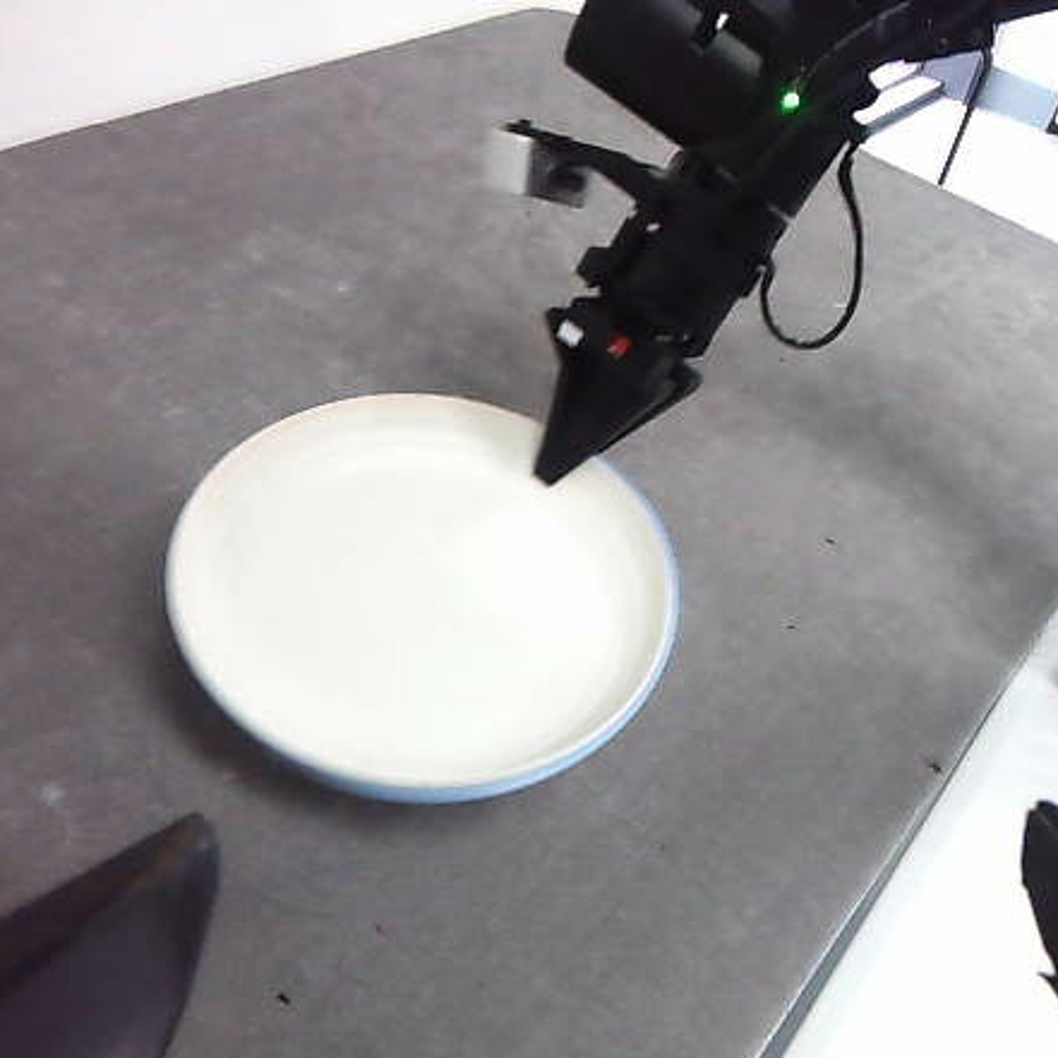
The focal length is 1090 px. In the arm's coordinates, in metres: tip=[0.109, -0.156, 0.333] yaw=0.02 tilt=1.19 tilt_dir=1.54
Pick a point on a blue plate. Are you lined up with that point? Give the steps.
Blue plate: pixel (644, 682)
Going straight down, the gripper lands: below the image
Error right in the image ~ 0.040 m
Error up in the image ~ 0.262 m
Image right, in the arm's axes = (cos(yaw), sin(yaw)) = (cos(0.02), sin(0.02)) = (1.000, 0.020)
Image up, in the arm's axes = (-sin(yaw), cos(yaw)) = (-0.020, 1.000)
Move = error right * image right + error up * image up = 0.040 * (1.000, 0.020) + 0.262 * (-0.020, 1.000) = (0.035, 0.263) m
Goal = tip + move = (0.109, -0.156) + (0.035, 0.263) = (0.144, 0.107) m
Distance to move = sqrt(0.035**2 + 0.263**2) = 0.265 m
Lined up (within 0.02 m)? 0.265 >= 0.02, so no
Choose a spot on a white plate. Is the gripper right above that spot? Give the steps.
White plate: pixel (404, 588)
Going straight down, the gripper lands: below the image
Error right in the image ~ -0.075 m
Error up in the image ~ 0.305 m
Image right, in the arm's axes = (cos(yaw), sin(yaw)) = (cos(0.02), sin(0.02)) = (1.000, 0.020)
Image up, in the arm's axes = (-sin(yaw), cos(yaw)) = (-0.020, 1.000)
Move = error right * image right + error up * image up = -0.075 * (1.000, 0.020) + 0.305 * (-0.020, 1.000) = (-0.081, 0.303) m
Goal = tip + move = (0.109, -0.156) + (-0.081, 0.303) = (0.028, 0.147) m
Distance to move = sqrt((-0.081)**2 + 0.303**2) = 0.314 m
Lined up (within 0.02 m)? 0.314 >= 0.02, so no
